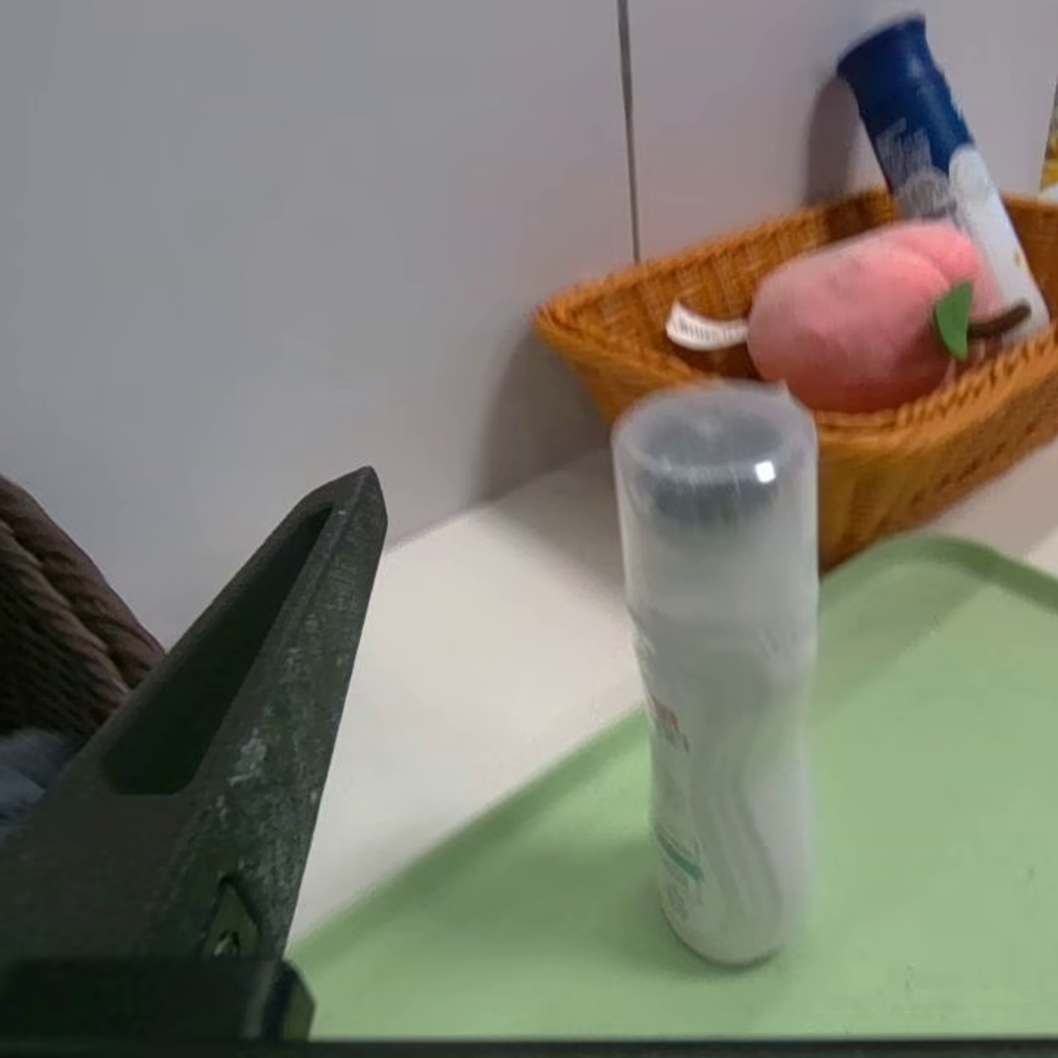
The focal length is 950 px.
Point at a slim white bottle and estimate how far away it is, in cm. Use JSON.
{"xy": [713, 443], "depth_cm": 17.6}
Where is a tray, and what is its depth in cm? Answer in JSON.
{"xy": [1027, 913], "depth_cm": 25.5}
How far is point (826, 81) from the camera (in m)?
0.497
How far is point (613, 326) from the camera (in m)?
0.440
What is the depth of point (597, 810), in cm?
29.1
